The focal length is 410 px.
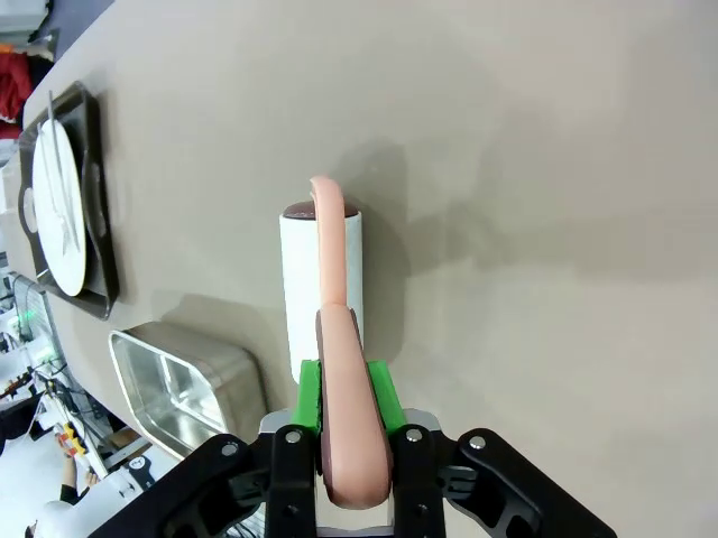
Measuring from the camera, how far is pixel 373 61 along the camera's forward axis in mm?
199

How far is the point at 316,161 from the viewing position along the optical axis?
0.780 ft

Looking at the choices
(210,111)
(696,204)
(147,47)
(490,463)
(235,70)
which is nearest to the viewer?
(490,463)

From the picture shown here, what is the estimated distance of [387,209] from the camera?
0.223 m

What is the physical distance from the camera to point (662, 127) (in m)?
0.136

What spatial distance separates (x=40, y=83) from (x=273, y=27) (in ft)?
1.884

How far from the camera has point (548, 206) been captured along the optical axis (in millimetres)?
177

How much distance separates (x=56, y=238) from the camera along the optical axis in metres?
0.507

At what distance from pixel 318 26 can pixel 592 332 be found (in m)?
0.229

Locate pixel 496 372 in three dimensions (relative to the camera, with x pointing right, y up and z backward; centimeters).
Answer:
(7.7, -5.4, -21.6)

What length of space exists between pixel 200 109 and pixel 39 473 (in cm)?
363.6

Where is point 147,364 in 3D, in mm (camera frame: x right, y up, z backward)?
(-234, -97, -399)

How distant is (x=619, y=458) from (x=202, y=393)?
378 mm

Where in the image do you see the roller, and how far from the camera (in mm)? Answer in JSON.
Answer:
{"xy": [320, 270], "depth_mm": 180}

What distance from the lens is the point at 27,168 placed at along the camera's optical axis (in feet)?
1.785

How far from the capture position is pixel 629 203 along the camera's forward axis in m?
0.155

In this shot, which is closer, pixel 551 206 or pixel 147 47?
pixel 551 206

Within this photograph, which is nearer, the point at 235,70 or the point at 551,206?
the point at 551,206
